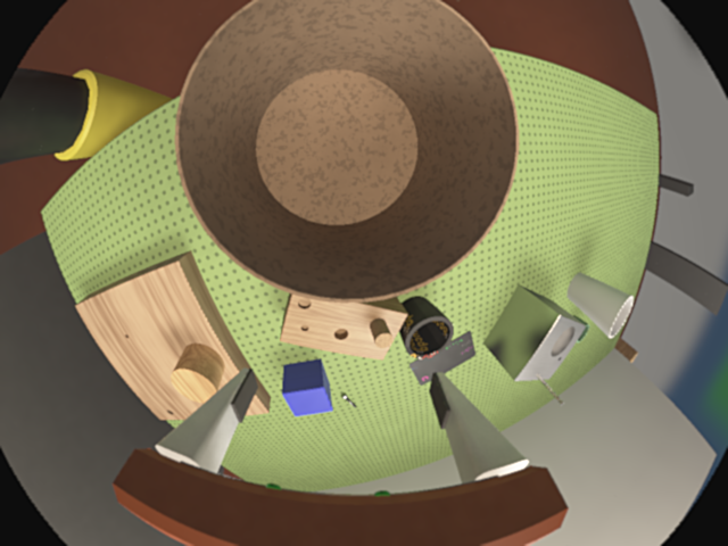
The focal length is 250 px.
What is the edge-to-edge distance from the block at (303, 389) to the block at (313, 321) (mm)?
41
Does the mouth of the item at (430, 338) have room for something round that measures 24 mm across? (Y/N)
Y
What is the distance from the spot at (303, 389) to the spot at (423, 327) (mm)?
136
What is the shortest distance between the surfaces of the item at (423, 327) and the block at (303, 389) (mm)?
84
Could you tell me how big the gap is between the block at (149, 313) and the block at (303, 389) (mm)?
35
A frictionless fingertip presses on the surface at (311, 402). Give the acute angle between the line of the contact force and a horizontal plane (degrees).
90
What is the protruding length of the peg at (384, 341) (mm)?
21
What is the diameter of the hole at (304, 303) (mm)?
10
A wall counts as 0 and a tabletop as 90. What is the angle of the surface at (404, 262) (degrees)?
4
